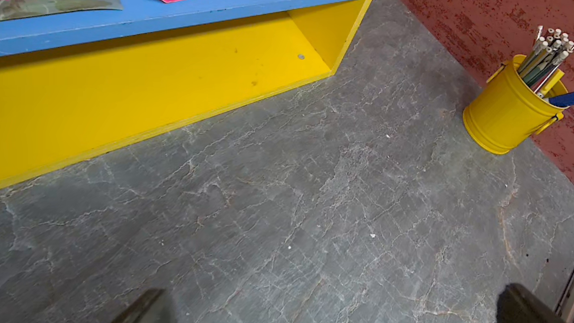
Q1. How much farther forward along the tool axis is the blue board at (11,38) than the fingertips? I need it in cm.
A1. That'd be 12.8 centimeters.

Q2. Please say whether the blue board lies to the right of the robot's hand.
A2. no

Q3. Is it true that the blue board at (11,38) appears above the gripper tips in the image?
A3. Yes.

